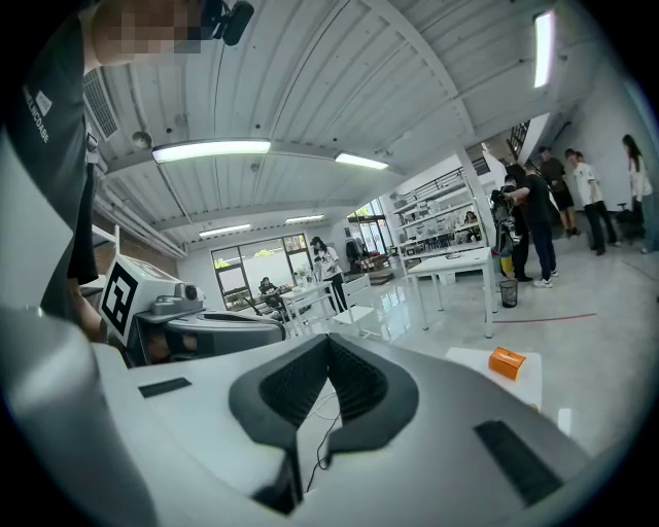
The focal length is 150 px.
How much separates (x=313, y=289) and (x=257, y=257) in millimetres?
3171

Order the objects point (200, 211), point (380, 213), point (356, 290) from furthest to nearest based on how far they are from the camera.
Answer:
1. point (380, 213)
2. point (200, 211)
3. point (356, 290)

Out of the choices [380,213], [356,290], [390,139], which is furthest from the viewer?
[380,213]

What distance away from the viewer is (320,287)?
241.6cm

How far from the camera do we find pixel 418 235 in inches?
126.59

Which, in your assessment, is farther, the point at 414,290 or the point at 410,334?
the point at 414,290

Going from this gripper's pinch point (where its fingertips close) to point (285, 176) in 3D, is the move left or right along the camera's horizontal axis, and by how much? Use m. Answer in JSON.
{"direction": "left", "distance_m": 0.827}

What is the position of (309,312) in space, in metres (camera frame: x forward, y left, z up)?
(3.730, 0.523, -1.294)

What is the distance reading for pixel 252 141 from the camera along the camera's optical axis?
1258 millimetres

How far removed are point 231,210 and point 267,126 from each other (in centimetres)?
219.5

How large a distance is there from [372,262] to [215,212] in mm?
4601

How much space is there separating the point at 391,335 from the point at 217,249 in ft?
16.607

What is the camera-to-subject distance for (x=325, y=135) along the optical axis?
6.214 ft

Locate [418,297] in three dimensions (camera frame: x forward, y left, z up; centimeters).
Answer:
(158.3, -98.6, -42.2)

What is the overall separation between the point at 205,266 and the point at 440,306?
5.679 meters

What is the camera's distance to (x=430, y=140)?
2.276 meters

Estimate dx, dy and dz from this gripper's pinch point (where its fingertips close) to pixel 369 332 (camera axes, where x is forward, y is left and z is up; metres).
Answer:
(1.698, -0.488, -0.853)

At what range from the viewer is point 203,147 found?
3.444 feet

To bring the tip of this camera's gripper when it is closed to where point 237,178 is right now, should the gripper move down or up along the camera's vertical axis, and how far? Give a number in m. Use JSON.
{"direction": "up", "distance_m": 1.423}

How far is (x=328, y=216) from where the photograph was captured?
492.9 cm

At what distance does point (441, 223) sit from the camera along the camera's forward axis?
2714 millimetres

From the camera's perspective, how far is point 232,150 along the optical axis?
1264 mm

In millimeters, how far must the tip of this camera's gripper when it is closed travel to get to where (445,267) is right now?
1576

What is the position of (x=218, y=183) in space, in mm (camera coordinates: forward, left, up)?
(2115, 1864, 1281)

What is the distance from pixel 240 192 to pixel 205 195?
2.156 feet

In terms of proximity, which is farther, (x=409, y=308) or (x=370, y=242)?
(x=370, y=242)
